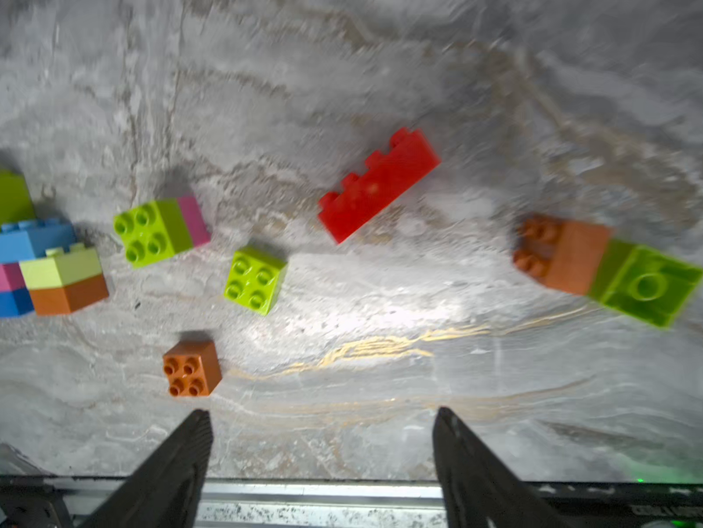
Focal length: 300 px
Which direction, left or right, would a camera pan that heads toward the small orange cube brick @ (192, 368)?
Left
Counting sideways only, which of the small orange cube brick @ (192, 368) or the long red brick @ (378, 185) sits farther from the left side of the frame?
The long red brick
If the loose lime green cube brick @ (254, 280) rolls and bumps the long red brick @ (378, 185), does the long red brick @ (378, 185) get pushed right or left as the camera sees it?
Right
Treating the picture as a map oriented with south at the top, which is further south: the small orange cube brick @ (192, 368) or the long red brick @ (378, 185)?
The long red brick
